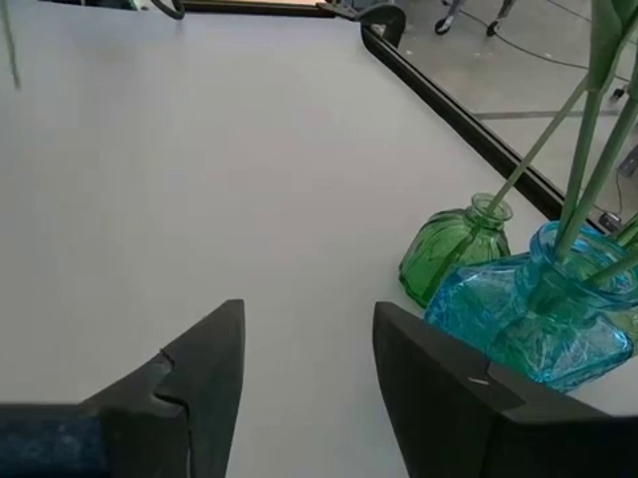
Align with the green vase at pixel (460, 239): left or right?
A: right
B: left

A

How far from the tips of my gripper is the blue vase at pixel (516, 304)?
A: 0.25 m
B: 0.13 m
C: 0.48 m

B

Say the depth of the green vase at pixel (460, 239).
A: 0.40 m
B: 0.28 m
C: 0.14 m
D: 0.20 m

B

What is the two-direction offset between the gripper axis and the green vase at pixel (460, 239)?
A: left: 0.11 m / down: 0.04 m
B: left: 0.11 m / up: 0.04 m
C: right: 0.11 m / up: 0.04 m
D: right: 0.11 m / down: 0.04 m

D

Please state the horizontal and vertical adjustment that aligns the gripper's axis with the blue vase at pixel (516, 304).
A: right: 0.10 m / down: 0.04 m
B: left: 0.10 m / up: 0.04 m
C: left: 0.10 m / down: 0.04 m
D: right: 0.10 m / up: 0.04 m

A

